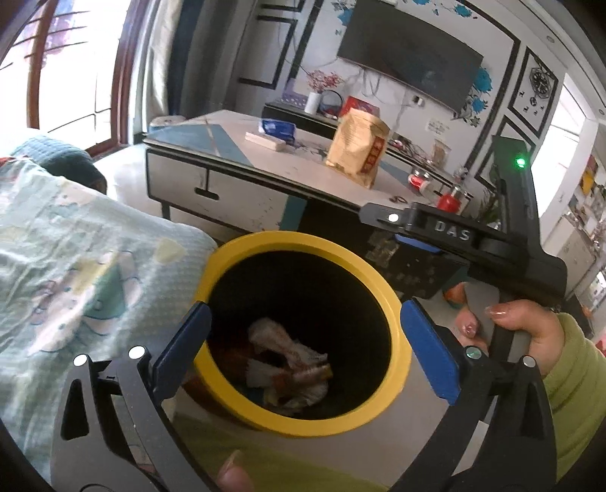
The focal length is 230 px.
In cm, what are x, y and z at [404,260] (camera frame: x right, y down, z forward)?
(36.2, 6.8, 77.9)

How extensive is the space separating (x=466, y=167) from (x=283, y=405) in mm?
2437

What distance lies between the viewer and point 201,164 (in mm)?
700

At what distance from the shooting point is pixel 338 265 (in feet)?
1.154

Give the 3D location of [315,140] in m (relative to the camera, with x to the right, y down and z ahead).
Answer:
(0.062, -0.518, 1.120)

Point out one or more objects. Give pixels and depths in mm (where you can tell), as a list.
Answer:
- pale green printed blanket (75, 257)
- yellow-rimmed trash bin (235, 249): 290 mm

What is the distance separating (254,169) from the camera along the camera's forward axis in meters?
0.682

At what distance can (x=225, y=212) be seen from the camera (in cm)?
81.5

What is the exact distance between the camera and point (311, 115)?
5.692ft

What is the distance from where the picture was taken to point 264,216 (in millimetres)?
793

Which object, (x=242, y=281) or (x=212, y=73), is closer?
(x=242, y=281)

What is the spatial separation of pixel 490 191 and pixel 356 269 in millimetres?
2444

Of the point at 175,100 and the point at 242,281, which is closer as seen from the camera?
the point at 242,281

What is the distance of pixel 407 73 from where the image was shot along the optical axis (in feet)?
4.950

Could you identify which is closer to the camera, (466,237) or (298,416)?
(466,237)

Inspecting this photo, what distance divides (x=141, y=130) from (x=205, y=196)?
57.38 inches

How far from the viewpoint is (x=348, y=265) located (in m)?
0.345

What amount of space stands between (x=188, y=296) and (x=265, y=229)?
25.96 inches
